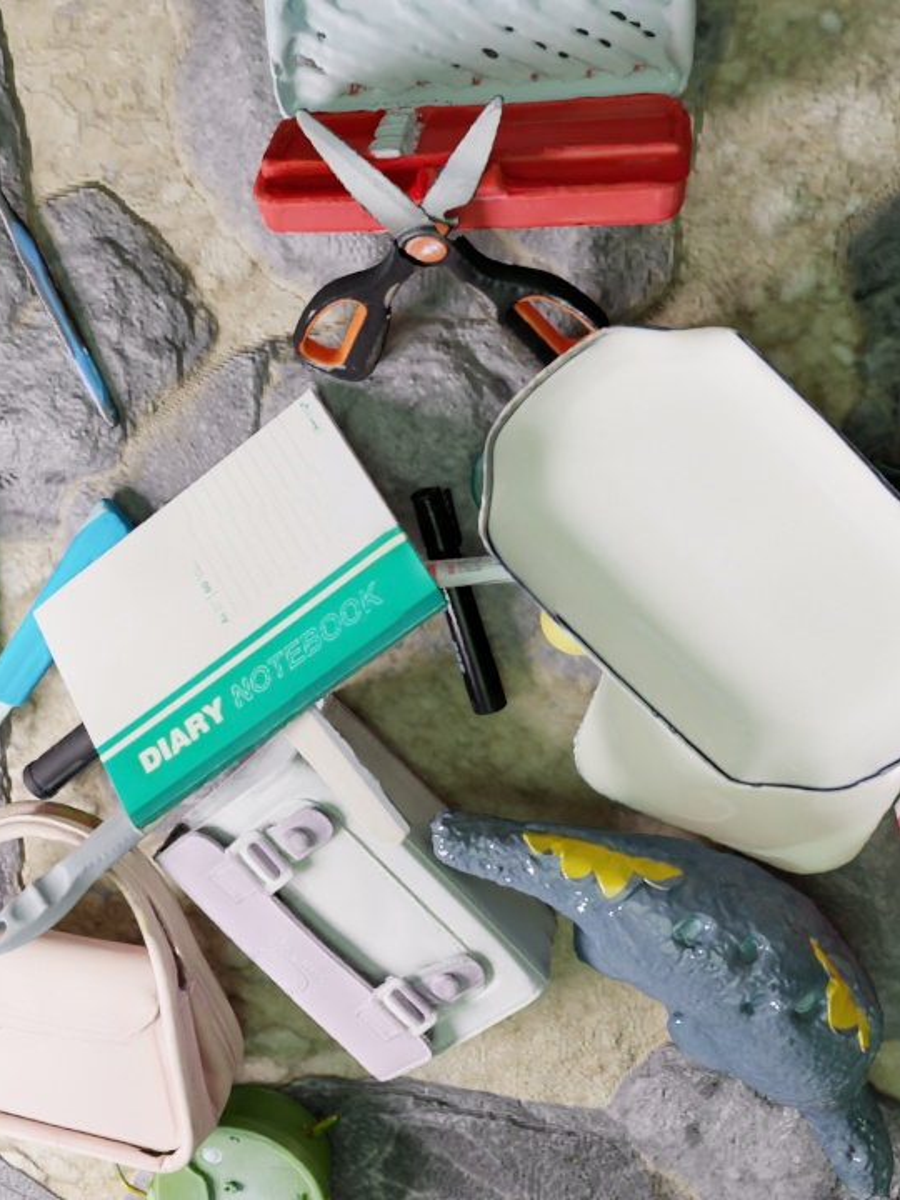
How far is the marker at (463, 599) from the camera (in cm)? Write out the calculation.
Edge pixels: (428, 486), (489, 714)
Physical size across the line of sight ≈ 13.0 cm
Apparent size = √((489 − 428)² + (714 − 486)²) = 236 px
Focal length ≈ 1530 px
Distance = focal length × physical size / apparent size = 1530 × 13.0 / 236 = 84.3 cm
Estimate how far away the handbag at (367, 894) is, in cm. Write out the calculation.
Edge pixels: (234, 767), (494, 1024)
Physical size across the line of sight ≈ 21.2 cm
Apparent size = √((494 − 234)² + (1024 − 767)²) = 366 px
Distance = focal length × physical size / apparent size = 1530 × 21.2 / 366 = 88.6 cm
